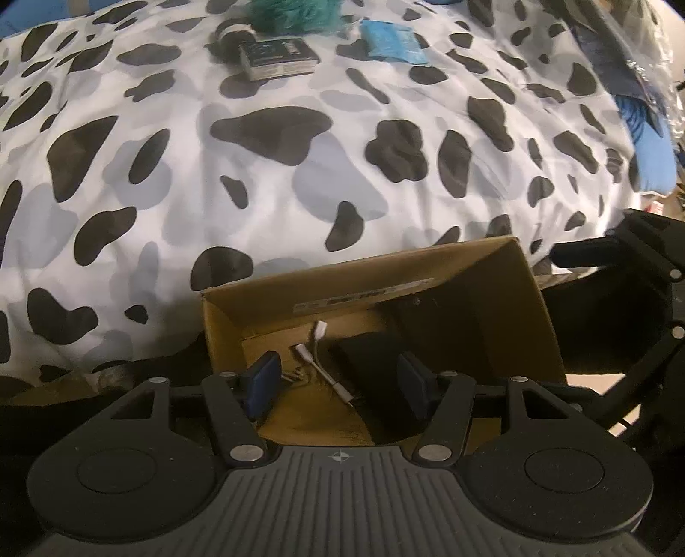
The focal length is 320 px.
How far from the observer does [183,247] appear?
214 mm

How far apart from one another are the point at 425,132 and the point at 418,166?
0.05 metres

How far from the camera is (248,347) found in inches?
12.68

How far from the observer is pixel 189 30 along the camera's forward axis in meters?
0.29

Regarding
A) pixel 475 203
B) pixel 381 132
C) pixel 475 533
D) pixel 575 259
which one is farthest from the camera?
pixel 475 203

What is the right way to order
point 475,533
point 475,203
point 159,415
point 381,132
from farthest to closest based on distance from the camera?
point 475,203
point 381,132
point 159,415
point 475,533

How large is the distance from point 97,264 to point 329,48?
0.36 metres

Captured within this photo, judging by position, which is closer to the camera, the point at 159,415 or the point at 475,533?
the point at 475,533

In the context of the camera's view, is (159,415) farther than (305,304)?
No

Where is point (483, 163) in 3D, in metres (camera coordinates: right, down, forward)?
(0.154, -0.131, 0.301)

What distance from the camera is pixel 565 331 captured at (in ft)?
1.05

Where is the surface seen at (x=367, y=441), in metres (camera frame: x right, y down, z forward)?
(0.029, 0.161, 0.302)

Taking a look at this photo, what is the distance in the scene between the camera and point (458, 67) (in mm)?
344

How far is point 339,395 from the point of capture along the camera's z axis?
31.2 centimetres

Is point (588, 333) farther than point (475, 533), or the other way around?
point (588, 333)

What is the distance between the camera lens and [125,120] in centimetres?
21.6

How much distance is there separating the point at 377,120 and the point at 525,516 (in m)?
0.32

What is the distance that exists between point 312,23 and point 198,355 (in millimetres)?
418

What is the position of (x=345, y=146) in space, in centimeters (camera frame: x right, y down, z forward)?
(0.5, -12.4, 26.4)

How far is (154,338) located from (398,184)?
0.858 feet

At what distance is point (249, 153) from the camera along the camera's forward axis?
23.8 cm

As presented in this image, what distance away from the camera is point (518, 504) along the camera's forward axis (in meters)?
0.04

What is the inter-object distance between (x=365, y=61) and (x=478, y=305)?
31.7 centimetres
